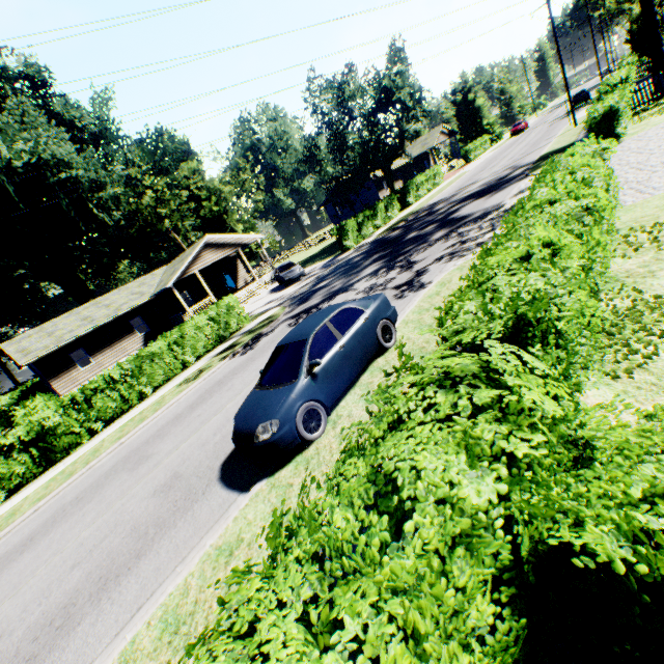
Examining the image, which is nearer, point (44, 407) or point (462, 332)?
point (462, 332)

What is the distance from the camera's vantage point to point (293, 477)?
18.5 ft

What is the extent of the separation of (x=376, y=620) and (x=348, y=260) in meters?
22.6

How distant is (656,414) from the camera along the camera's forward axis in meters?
2.37

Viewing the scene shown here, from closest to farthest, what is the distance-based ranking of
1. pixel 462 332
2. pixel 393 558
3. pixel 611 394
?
1. pixel 393 558
2. pixel 462 332
3. pixel 611 394

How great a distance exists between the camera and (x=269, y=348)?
13.7 metres

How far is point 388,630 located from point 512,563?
3.89ft

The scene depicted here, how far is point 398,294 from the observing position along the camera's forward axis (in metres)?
11.7

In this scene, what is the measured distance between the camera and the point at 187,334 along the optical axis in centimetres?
1878

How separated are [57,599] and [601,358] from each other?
32.8 ft

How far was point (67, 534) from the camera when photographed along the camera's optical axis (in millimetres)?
7938

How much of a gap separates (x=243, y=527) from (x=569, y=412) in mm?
4808

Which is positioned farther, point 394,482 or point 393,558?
point 394,482

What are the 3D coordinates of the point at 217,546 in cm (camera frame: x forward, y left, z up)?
(509, 176, -328)

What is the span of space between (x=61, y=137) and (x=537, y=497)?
48314mm

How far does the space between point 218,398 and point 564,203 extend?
10.5 meters

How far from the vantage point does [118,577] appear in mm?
5727

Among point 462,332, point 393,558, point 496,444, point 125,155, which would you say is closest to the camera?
point 393,558

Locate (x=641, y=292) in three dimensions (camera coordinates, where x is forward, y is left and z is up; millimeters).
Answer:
(5656, -5276, 681)

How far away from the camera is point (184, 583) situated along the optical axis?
4.76 meters

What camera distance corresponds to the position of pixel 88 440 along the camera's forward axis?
1468 centimetres

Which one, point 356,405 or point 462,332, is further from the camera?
point 356,405

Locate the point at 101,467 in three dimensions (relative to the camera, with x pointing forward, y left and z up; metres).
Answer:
(10.95, 7.61, -4.46)
